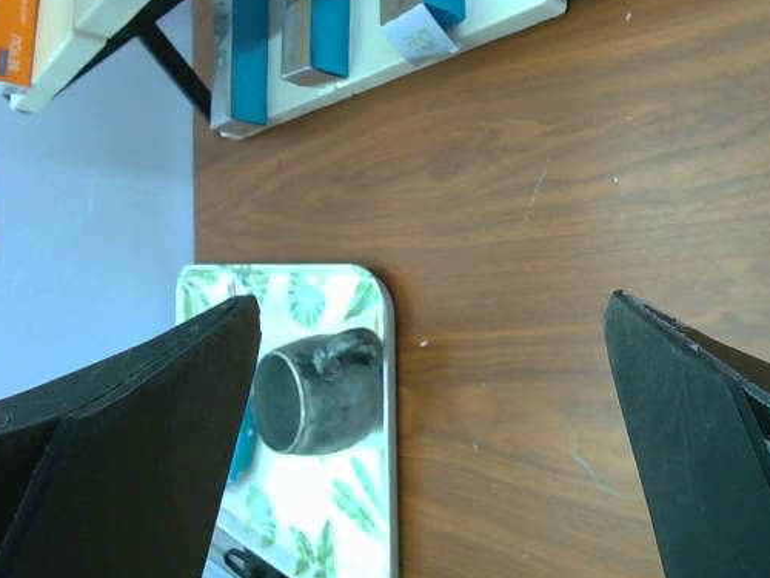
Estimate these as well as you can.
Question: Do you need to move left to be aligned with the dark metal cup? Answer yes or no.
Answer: Yes

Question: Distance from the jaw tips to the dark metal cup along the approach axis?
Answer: Along the tool axis, the dark metal cup sits beyond the tool tip by 4.5 inches.

